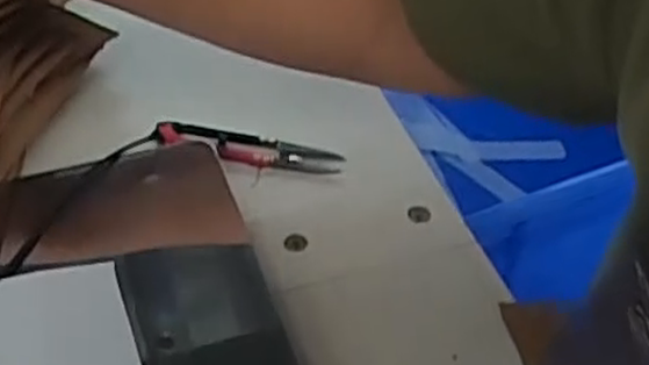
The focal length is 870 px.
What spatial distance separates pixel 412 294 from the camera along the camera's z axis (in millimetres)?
424

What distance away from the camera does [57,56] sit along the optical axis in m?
0.497

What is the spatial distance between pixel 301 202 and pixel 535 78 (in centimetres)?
15.6

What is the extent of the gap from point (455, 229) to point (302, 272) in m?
0.083

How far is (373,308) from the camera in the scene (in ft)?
1.371

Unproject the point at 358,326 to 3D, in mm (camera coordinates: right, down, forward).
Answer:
(16, 67, 410)

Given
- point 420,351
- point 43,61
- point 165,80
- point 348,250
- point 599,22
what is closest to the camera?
point 599,22

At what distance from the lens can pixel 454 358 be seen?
39.6cm

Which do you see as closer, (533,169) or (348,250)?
(348,250)

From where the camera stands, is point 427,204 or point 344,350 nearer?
point 344,350

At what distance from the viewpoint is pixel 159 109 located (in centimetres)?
55.0

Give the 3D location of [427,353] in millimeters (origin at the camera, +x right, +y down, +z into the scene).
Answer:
(47, 78, 398)

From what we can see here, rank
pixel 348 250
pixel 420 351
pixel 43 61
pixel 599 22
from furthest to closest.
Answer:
pixel 43 61, pixel 348 250, pixel 420 351, pixel 599 22

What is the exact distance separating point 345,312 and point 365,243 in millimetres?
47

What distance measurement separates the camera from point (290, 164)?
0.486 meters

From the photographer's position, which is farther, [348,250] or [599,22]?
[348,250]

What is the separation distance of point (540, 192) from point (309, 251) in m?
0.169

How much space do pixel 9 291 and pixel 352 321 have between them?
15.6 centimetres

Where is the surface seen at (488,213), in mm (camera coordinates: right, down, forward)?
(99, 19, 529)

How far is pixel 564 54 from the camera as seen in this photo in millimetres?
337

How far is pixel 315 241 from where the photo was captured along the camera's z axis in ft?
1.470

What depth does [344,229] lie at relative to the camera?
455 millimetres

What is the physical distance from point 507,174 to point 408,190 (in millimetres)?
89
